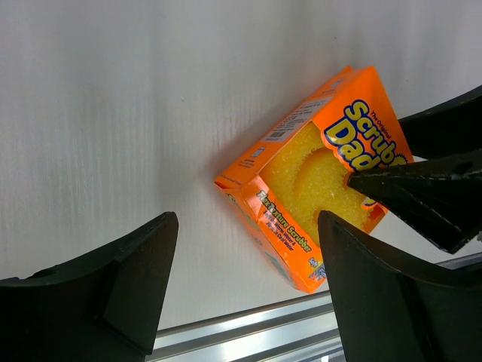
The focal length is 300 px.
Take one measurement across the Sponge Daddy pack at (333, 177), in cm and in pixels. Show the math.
Physical size: about 10.7 cm
Endpoints: (283, 120), (375, 225)
Apparent size = sqrt((375 - 283)^2 + (225 - 120)^2) = 140 px
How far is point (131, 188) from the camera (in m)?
0.189
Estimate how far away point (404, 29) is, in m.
0.255
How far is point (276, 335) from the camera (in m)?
0.257
